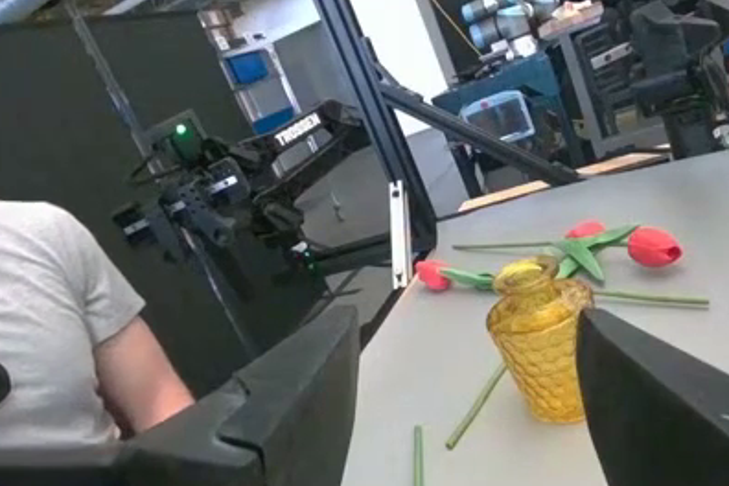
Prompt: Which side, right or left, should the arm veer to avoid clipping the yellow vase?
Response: Left.

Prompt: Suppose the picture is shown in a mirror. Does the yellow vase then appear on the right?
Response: No.

